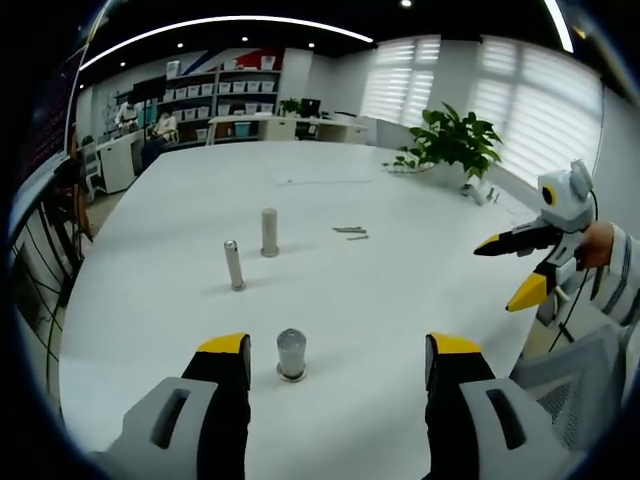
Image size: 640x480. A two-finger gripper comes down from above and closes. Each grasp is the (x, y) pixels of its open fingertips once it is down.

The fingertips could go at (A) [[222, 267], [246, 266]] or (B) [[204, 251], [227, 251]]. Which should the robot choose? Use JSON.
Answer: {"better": "A", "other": "misses"}

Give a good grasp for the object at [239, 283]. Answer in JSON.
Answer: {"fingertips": [[221, 266], [247, 267]]}

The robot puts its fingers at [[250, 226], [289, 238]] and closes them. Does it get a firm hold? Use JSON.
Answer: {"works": true}

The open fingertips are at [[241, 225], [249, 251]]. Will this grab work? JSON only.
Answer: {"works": false, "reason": "misses"}

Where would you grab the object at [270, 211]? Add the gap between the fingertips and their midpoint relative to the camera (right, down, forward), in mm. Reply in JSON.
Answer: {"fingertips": [[254, 232], [284, 231]], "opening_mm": 40, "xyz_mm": [-86, -16, 270]}

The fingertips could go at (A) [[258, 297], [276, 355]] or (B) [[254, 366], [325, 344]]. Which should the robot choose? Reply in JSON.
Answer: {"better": "B", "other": "finger_hits_object"}

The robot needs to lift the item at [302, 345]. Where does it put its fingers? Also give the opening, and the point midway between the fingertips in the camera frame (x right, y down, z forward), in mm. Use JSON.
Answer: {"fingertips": [[265, 356], [317, 358]], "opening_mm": 41, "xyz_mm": [-34, 88, 144]}

